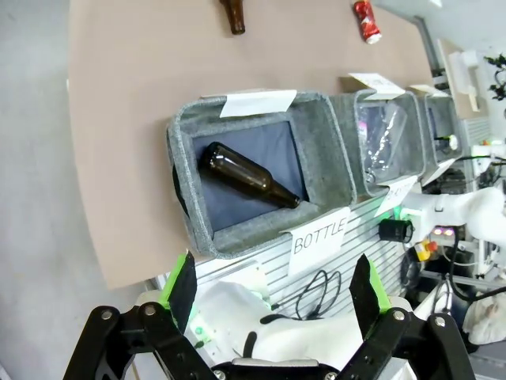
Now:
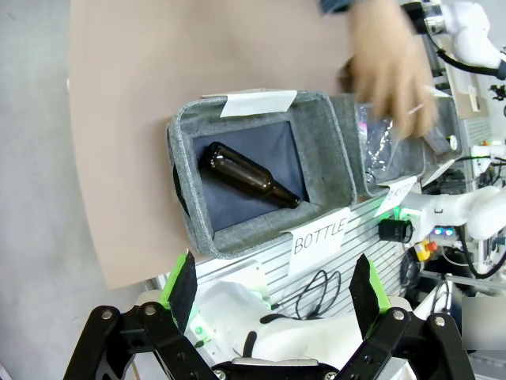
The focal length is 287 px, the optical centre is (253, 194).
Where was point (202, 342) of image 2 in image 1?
[201, 342]
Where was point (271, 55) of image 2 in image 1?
[271, 55]
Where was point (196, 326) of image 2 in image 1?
[196, 326]
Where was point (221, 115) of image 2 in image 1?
[221, 115]
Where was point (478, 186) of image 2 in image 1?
[479, 185]
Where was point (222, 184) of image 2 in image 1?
[222, 184]
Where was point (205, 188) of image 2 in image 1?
[204, 188]
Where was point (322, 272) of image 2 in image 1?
[322, 272]
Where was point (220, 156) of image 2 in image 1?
[220, 156]
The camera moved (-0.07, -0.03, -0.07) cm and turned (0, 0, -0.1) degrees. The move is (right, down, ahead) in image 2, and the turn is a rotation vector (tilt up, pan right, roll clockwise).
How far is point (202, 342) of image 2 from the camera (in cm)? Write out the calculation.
In image 1: (201, 342)
Lens distortion: too large to triangulate
Depth by eye: about 55.0 cm
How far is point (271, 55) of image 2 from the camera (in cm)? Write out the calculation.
In image 1: (271, 55)
Lens distortion: too large to triangulate
Depth by eye: about 53.8 cm
